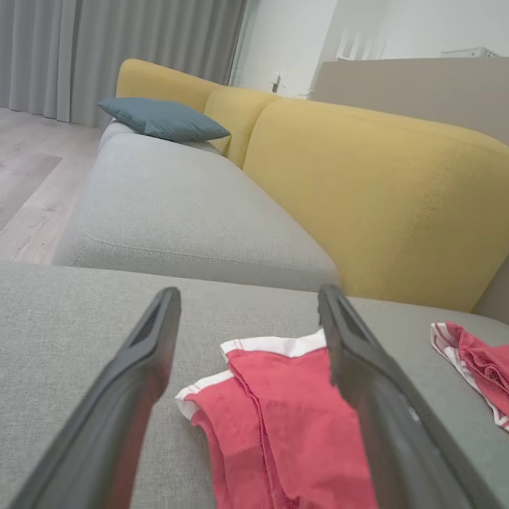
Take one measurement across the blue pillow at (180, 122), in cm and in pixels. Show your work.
Actual size ≈ 64.1 cm
Edges: (100, 106), (229, 132)
Apparent size = √((229 − 100)² + (132 − 106)²) = 132 px
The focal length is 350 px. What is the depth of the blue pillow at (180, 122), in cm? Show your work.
Distance from the camera = focal length × actual size / apparent size = 350 × 64.1 / 132 = 170.0 cm
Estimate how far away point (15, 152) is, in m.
1.945
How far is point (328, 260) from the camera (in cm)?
76.4
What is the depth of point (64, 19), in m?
2.876
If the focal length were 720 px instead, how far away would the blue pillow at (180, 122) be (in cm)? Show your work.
Distance from the camera = focal length × actual size / apparent size = 720 × 64.1 / 132 = 349.6 cm
